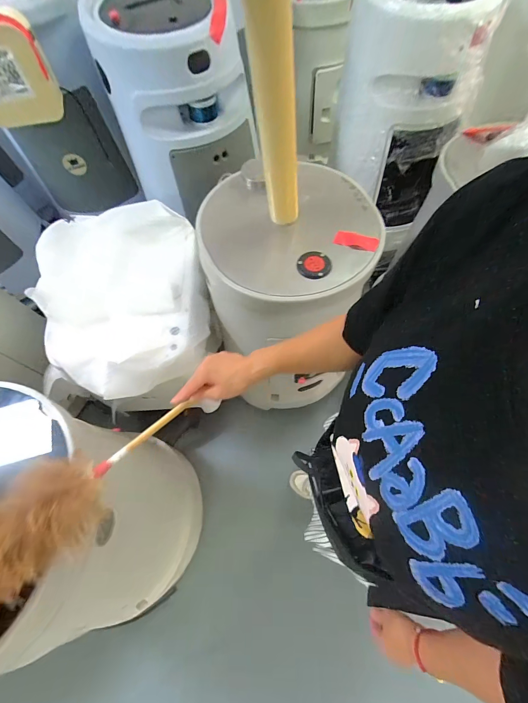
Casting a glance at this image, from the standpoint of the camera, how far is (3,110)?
102.7 centimetres

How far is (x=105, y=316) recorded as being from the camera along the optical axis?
0.884 m

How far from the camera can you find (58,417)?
60.5 cm

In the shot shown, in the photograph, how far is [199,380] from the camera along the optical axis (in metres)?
0.456

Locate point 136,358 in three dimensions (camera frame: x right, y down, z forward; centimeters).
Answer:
(-35.0, 1.9, 84.2)

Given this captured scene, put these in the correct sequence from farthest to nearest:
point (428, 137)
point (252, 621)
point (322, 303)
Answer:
point (252, 621) > point (428, 137) > point (322, 303)

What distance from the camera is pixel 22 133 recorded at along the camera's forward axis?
121.8 cm

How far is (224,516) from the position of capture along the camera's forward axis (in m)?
1.328

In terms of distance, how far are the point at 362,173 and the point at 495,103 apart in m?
0.564

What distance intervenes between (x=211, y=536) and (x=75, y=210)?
176.7 centimetres

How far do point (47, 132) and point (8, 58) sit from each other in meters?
0.316

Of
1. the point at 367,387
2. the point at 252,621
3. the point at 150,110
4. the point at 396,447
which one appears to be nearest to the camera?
the point at 396,447

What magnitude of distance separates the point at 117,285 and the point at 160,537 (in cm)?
88.1

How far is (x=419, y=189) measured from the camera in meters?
1.434

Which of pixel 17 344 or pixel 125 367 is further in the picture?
pixel 17 344

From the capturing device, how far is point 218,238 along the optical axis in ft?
2.569

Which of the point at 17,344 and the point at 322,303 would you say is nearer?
the point at 322,303

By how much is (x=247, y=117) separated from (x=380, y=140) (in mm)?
510

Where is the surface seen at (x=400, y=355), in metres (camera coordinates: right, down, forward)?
(0.113, 0.003, 0.255)

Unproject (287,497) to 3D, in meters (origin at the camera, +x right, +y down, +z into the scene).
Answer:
(0.106, 0.674, 1.422)

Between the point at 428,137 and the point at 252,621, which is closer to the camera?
the point at 428,137

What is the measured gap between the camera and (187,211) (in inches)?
53.16

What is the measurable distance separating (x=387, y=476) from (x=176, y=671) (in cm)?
155.2
